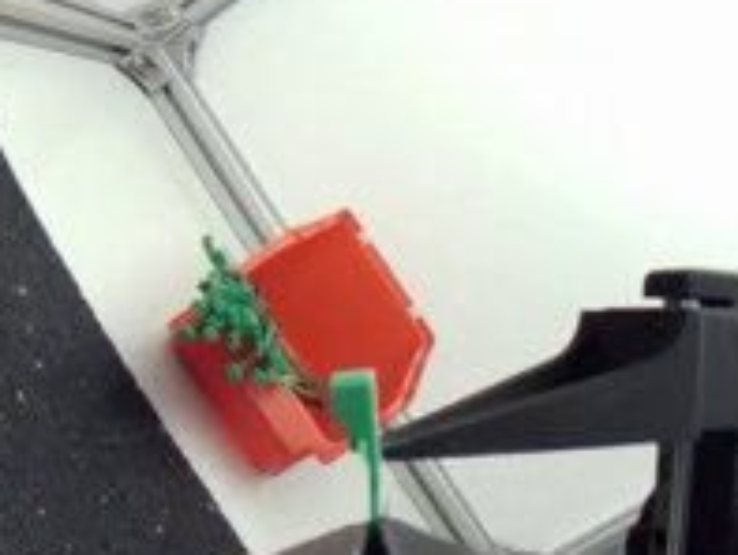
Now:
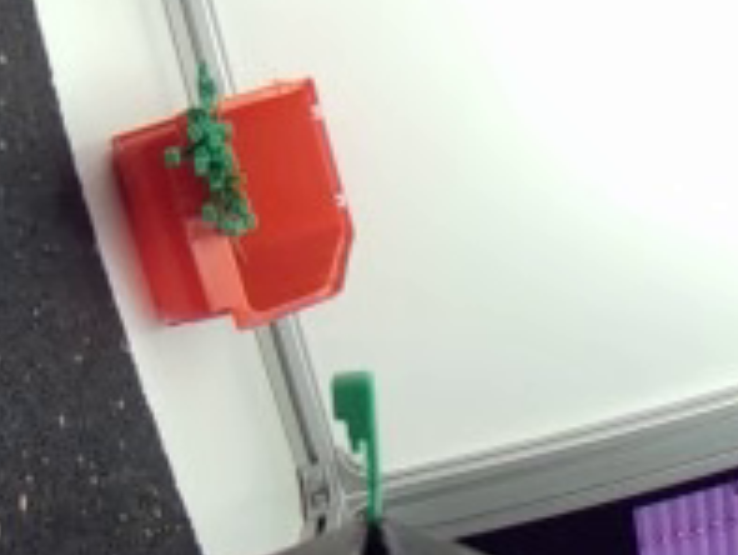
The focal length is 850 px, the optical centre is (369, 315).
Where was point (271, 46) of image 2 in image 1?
[321, 189]
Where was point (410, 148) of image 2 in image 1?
[471, 240]
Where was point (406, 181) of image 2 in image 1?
[478, 273]
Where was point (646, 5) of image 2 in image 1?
[642, 25]
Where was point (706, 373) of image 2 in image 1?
out of view
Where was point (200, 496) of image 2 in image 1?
out of view
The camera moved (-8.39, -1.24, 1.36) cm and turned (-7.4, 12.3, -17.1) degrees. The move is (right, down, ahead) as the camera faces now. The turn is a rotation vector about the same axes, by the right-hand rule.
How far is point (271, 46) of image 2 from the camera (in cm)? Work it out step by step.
In image 1: (321, 189)
Lens distortion: too large to triangulate
Estimated depth ≈ 81.3 cm
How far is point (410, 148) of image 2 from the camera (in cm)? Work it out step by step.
In image 1: (471, 240)
Lens distortion: small
Corrected for the turn = (471, 240) rotated by (7.4, -12.3, 17.1) degrees = (325, 136)
Parallax in x = 325 − 410 = -85 px
Pixels from centre = 325 − 369 = -44 px
Depth = (focal length × move right − pixels from centre × move ahead) ÷ parallax = (850 × (-8.39) − (-44) × 1.36) ÷ (-85) = (-7131.5 − (-59.84)) ÷ (-85) = -7071.66 ÷ (-85) = 83.2 cm
